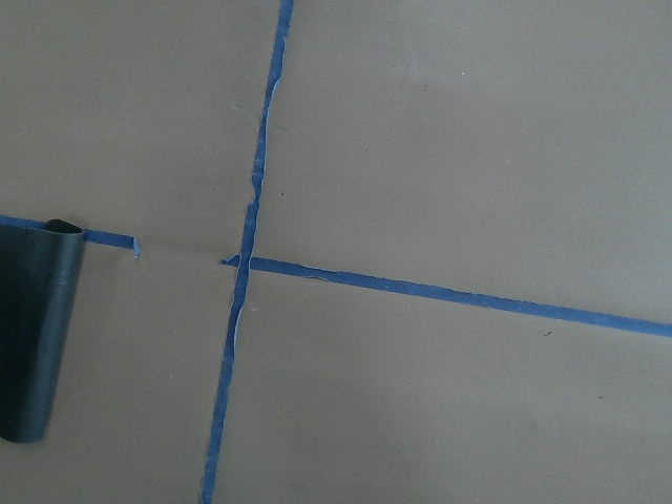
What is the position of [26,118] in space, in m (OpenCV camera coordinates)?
(-0.246, -0.105, 0.383)

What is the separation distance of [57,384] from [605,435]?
437 mm

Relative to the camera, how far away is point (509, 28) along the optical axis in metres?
0.367

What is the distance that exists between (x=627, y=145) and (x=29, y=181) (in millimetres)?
465

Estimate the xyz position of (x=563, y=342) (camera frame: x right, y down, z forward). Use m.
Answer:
(0.175, 0.072, 0.376)

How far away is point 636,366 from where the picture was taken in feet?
1.229

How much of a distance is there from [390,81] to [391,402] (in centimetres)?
25.0

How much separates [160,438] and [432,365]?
0.225 metres

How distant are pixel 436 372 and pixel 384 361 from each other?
0.134ft

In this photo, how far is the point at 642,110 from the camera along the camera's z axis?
0.366m

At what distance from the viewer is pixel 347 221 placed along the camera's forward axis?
1.237ft

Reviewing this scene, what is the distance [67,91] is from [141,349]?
21.1 centimetres

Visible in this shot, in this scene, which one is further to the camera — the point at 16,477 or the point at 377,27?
the point at 16,477

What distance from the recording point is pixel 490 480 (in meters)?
0.383

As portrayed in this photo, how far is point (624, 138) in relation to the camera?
0.367m

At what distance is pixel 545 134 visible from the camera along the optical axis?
369mm

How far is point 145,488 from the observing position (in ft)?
1.288

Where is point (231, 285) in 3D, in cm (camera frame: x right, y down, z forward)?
(-8.3, 2.7, 38.3)

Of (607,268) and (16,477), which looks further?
(16,477)

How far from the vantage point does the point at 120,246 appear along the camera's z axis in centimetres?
38.4
